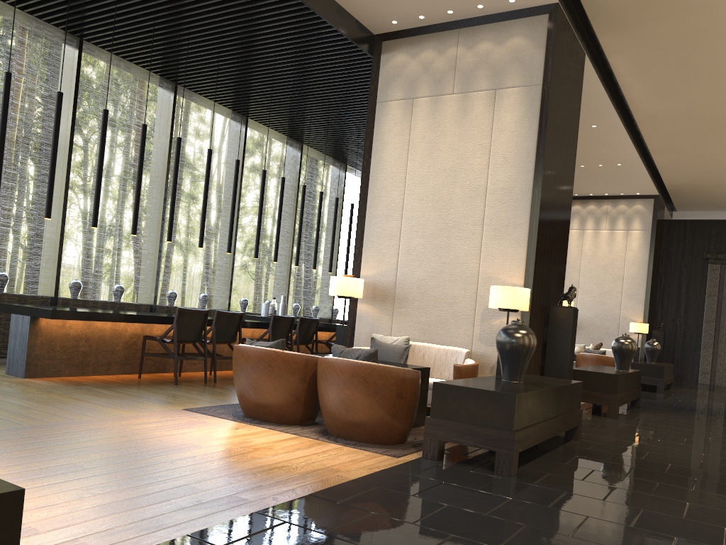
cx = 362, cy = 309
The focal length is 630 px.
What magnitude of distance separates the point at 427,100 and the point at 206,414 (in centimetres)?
415

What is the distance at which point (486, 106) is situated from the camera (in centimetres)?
656

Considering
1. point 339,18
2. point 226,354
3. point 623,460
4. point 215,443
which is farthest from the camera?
point 226,354

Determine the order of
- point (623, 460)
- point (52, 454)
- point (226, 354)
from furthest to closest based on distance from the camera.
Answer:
point (226, 354), point (623, 460), point (52, 454)

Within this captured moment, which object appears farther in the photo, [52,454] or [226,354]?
[226,354]

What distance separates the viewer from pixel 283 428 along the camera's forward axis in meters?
4.78

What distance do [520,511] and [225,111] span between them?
838 cm

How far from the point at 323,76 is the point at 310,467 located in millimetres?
5914

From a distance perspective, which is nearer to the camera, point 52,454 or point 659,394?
point 52,454

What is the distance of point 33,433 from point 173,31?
5.16 m

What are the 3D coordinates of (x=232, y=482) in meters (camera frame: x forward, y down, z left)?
(3.23, 0.89, 0.67)

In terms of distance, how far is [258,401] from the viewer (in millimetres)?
4912

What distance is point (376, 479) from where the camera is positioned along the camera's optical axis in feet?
11.6

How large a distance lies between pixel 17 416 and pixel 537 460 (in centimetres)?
367

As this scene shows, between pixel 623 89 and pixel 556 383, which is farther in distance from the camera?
pixel 623 89

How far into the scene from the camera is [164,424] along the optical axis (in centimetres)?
454

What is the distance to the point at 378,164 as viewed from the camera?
7.20 metres

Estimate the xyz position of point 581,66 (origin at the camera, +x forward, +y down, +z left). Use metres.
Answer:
(7.16, -2.78, -2.50)

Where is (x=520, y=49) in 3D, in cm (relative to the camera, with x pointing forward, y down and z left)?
(640, -265, -161)

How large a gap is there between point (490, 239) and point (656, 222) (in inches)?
357

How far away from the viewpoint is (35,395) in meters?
5.23

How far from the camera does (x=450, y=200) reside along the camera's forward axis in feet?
22.0

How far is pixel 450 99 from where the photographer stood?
6776 millimetres
